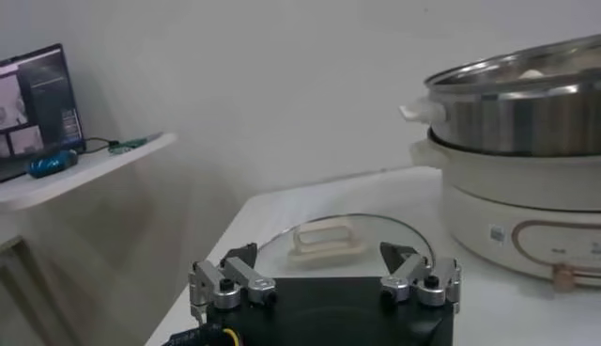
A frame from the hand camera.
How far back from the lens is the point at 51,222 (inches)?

about 37.9 inches

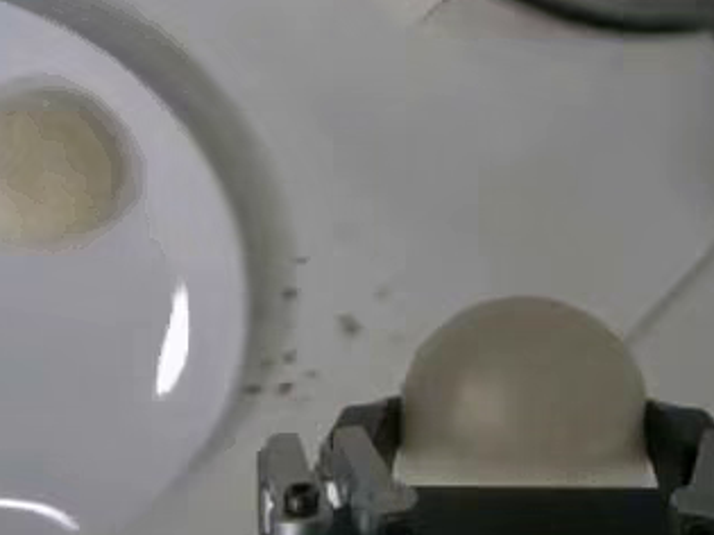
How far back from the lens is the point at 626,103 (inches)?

about 18.1 inches

